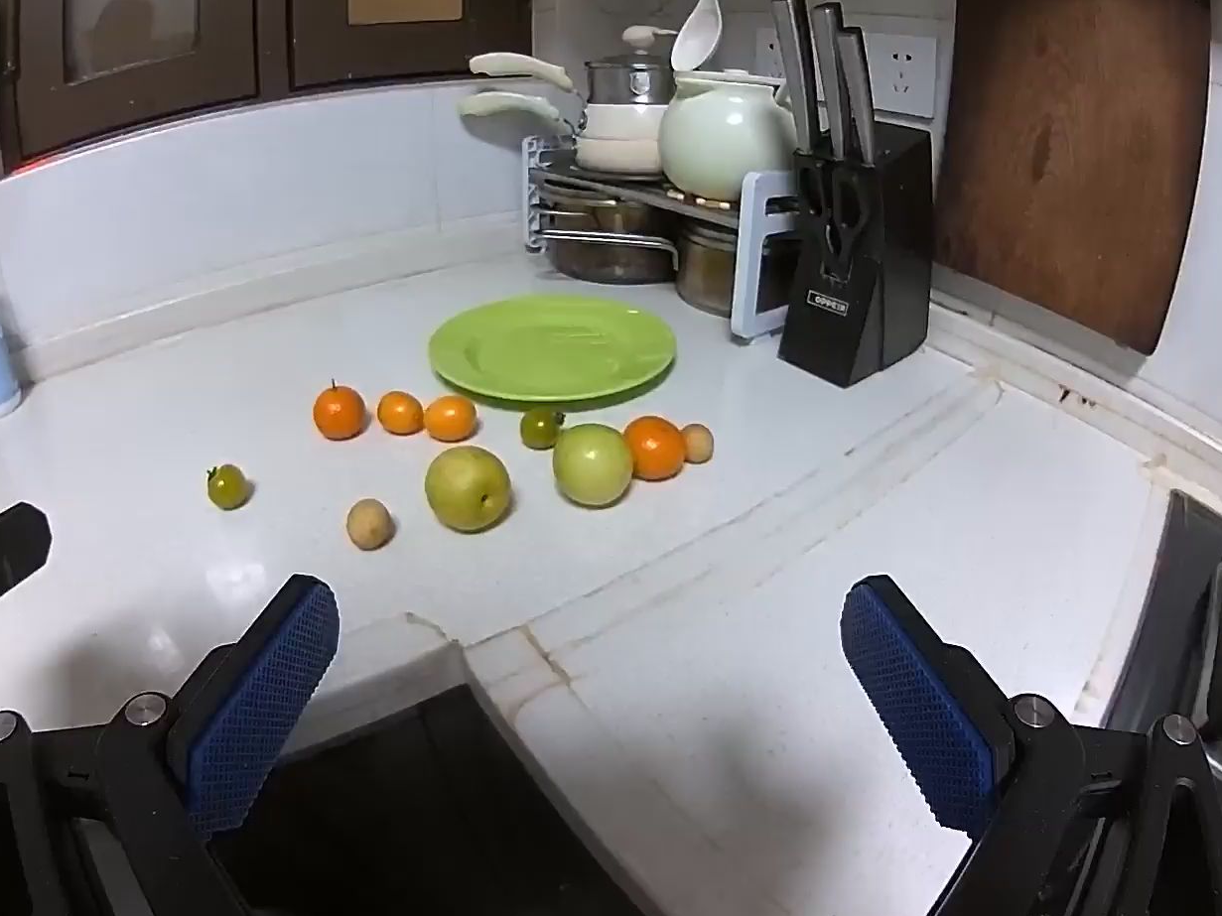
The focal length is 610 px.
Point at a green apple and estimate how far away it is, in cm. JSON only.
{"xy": [469, 481], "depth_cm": 32.7}
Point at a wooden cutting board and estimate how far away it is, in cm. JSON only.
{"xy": [1030, 123], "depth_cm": 41.0}
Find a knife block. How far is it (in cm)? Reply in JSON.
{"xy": [860, 307], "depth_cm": 47.7}
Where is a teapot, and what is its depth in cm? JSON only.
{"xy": [722, 127], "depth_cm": 51.6}
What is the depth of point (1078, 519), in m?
0.338
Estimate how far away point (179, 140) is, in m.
0.535
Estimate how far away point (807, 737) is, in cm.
22.5
